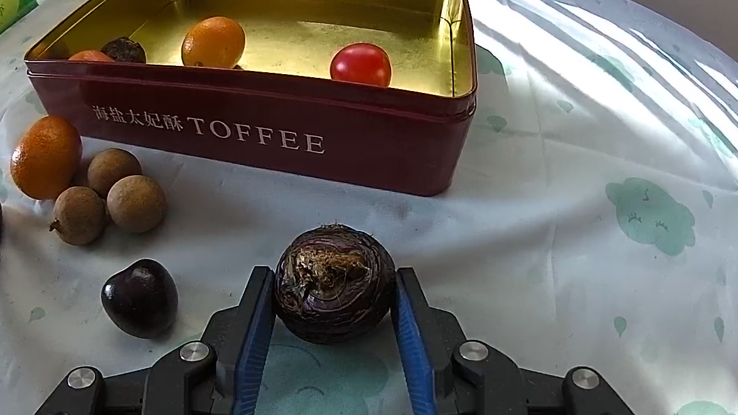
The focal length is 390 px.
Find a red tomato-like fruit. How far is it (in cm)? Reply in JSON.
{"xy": [364, 63], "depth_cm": 18.4}
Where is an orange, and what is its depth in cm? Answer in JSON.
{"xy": [47, 154], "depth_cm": 14.0}
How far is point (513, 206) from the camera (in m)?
0.158
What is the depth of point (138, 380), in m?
0.070
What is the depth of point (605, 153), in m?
0.181
